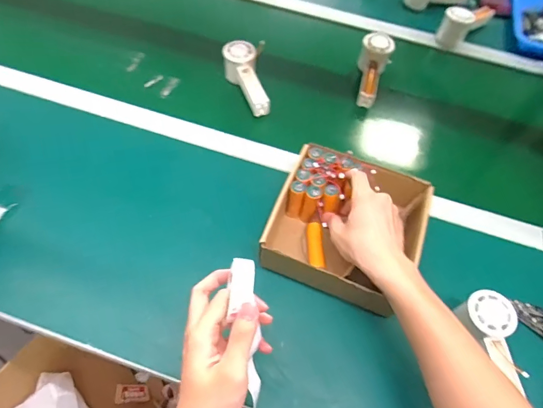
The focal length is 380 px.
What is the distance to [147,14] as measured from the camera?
0.958 meters

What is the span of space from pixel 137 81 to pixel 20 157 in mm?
244

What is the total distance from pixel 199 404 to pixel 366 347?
0.269 m

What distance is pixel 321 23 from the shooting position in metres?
0.863

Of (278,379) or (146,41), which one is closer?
(278,379)

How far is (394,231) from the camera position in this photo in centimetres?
45.6

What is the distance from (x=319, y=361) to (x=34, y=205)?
48.7 centimetres

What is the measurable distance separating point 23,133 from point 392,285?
614 mm

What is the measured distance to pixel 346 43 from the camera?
33.67 inches

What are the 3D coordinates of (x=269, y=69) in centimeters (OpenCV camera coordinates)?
(-0.4, -28.2, 81.9)

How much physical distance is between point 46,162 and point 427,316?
0.602 meters

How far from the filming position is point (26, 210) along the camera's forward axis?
1.931 ft

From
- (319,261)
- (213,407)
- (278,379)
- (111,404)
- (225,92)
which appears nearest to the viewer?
(213,407)

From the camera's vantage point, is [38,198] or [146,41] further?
[146,41]

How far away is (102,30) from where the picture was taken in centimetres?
81.5

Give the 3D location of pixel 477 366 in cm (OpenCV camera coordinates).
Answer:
(19.9, 15.7, 37.0)

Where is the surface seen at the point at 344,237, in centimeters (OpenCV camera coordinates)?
(8.8, 4.1, 46.6)

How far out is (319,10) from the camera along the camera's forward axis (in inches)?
33.92

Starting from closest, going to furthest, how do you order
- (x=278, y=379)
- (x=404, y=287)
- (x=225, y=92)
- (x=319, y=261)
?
1. (x=404, y=287)
2. (x=278, y=379)
3. (x=319, y=261)
4. (x=225, y=92)

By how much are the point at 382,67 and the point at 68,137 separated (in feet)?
1.911

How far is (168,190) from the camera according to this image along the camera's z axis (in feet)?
2.189

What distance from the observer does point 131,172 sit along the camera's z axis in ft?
2.163

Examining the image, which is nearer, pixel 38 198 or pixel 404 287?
pixel 404 287
